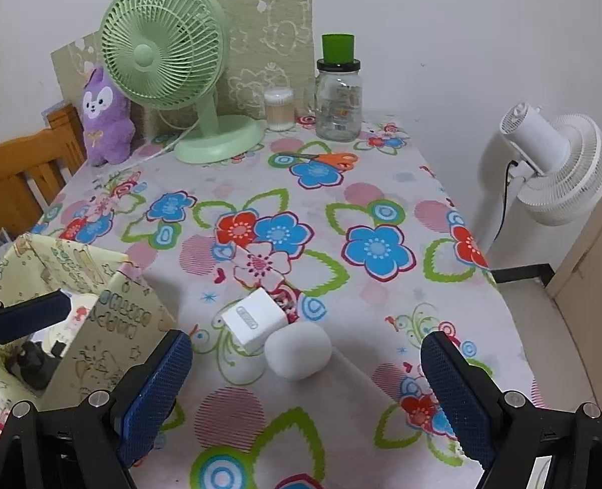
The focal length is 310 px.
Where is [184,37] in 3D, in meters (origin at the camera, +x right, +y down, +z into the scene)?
(-0.148, -0.263, 0.306)

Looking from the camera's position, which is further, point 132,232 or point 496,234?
point 496,234

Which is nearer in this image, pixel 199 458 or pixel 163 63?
pixel 199 458

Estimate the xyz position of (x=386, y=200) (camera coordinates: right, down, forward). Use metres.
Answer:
(0.111, -0.058, 0.388)

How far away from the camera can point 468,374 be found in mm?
77

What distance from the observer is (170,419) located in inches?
8.21

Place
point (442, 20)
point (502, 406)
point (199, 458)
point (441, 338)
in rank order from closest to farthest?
point (502, 406) < point (441, 338) < point (199, 458) < point (442, 20)

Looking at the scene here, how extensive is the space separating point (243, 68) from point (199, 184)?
0.280m

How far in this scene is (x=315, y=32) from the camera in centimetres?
49.2

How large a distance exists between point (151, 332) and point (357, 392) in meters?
0.178

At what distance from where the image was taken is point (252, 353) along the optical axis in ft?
0.826

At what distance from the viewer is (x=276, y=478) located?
0.175 metres

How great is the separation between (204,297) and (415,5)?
62.8cm

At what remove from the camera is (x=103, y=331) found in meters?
0.178

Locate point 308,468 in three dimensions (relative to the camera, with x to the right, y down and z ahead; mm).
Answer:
(5, 161, 180)

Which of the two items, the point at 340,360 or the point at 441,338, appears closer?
the point at 441,338

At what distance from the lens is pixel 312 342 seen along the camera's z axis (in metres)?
0.236

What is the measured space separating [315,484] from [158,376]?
16.6 cm

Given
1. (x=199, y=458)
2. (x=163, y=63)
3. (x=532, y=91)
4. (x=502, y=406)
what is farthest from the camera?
(x=532, y=91)

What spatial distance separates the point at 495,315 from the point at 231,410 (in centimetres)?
25.8

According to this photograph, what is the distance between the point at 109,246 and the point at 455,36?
0.736 meters

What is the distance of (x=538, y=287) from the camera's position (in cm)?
108.2

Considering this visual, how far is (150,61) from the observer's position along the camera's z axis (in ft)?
1.069
